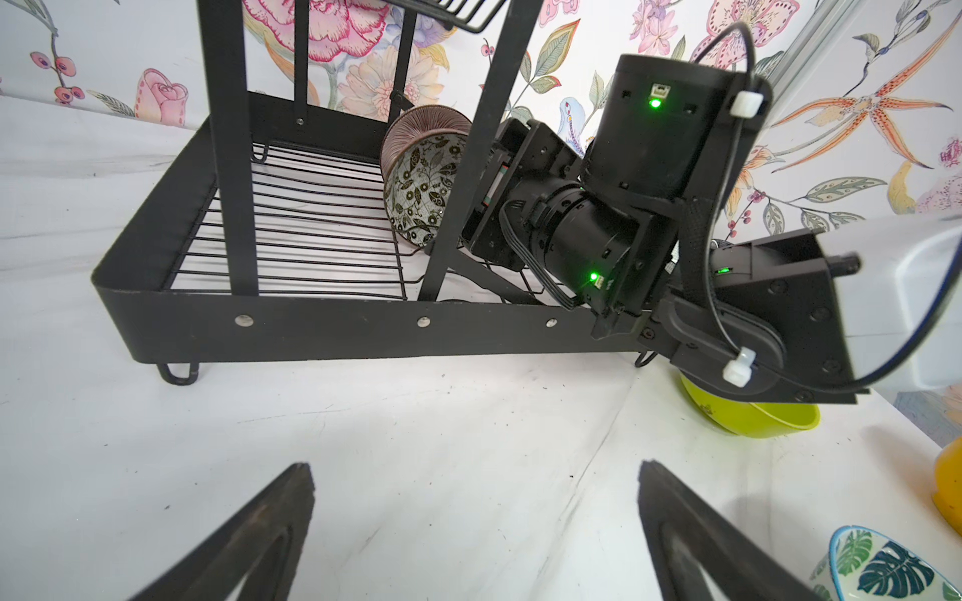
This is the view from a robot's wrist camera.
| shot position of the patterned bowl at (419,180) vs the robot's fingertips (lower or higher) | higher |
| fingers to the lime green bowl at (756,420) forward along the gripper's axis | 13.6 centimeters |
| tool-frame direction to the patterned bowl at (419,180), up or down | up |
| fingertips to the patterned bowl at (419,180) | 27.4 centimeters |
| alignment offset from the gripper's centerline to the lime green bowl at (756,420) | right by 23.0 centimeters and down by 12.1 centimeters |
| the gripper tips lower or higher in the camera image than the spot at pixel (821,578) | higher |
